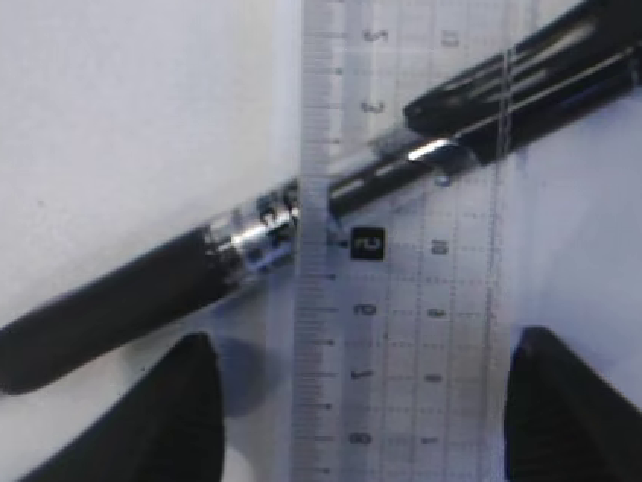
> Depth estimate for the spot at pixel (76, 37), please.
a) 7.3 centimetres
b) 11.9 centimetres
b
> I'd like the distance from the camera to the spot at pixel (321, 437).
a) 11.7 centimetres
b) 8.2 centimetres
a
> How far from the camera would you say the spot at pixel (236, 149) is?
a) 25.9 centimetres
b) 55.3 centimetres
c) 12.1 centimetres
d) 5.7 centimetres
c
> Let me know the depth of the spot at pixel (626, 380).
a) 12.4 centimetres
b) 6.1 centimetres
a
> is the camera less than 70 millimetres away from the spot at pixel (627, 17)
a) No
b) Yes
a
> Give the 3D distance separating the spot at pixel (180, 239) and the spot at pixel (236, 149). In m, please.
0.017 metres.
